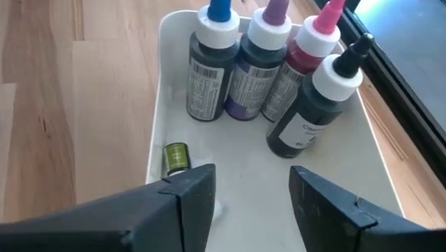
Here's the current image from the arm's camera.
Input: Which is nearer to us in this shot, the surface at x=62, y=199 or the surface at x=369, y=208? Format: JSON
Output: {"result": "surface at x=369, y=208"}
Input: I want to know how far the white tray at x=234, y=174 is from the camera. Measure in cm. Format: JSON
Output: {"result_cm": 21.3}
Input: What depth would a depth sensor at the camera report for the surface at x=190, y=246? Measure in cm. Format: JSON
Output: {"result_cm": 6.7}
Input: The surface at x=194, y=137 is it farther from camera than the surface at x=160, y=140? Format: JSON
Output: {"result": true}
